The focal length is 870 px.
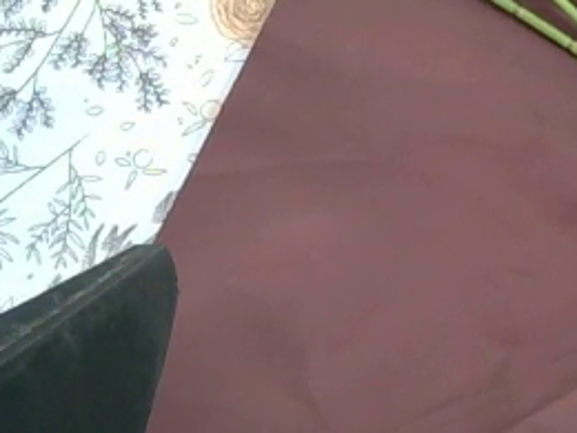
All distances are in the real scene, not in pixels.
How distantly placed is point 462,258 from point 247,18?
14.6 centimetres

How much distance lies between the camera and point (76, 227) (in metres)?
0.399

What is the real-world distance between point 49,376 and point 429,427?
31.0 cm

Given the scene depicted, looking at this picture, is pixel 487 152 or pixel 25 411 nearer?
pixel 25 411

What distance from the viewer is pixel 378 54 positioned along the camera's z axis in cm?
39.2

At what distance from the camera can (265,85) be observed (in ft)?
1.288

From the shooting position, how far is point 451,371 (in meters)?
0.396

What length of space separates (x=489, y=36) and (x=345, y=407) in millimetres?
181

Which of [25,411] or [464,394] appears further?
[464,394]

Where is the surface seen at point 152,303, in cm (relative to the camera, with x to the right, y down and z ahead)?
(-2.1, 1.4, 14.6)

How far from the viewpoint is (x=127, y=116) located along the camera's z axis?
39.7 cm

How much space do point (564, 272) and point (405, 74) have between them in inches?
4.67

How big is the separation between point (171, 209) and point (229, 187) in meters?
0.027

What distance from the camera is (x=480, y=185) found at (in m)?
0.394

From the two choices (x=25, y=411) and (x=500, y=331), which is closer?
(x=25, y=411)

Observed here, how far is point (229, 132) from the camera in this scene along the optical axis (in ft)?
1.292

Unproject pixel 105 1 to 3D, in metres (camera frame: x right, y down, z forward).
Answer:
(-0.079, -0.095, 0.395)

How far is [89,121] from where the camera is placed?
39.8 cm

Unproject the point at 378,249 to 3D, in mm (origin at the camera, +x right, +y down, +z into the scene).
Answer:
(41, 15, 395)

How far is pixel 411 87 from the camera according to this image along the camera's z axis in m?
0.393

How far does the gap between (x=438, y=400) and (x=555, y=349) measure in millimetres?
60
